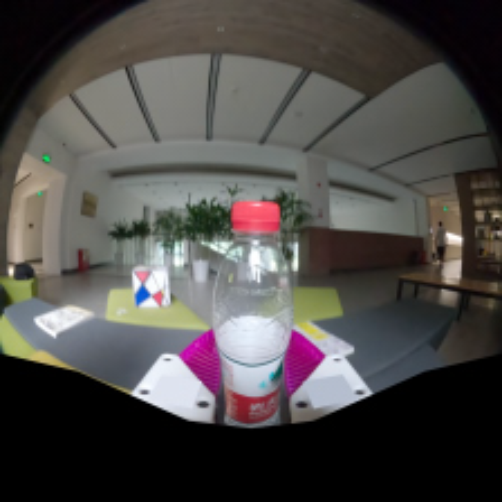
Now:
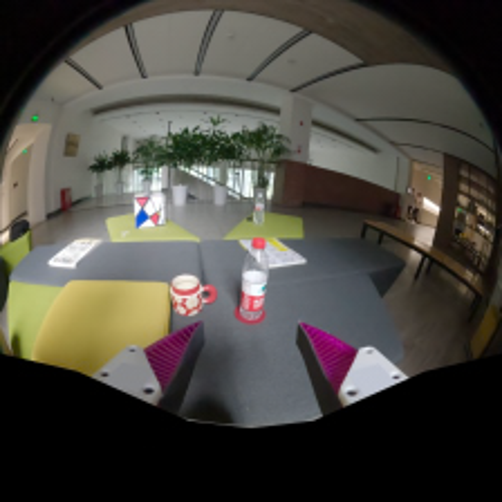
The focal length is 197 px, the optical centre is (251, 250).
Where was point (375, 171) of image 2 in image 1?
[395, 221]
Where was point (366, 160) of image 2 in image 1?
[385, 212]
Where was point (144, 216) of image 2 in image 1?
[145, 293]
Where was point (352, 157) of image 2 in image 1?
[372, 213]
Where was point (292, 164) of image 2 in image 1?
[315, 231]
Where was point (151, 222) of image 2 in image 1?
[153, 302]
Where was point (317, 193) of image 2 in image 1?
[343, 258]
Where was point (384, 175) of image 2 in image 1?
[405, 223]
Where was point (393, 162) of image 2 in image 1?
[411, 206]
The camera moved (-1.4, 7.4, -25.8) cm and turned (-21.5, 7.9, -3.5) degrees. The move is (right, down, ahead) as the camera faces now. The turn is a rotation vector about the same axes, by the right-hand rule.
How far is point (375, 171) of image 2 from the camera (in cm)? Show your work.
Same point in image 1: (395, 221)
Lens distortion: too large to triangulate
Estimated depth ≈ 763.0 cm
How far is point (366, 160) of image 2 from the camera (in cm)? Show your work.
Same point in image 1: (385, 212)
Lens distortion: too large to triangulate
Estimated depth ≈ 785.9 cm
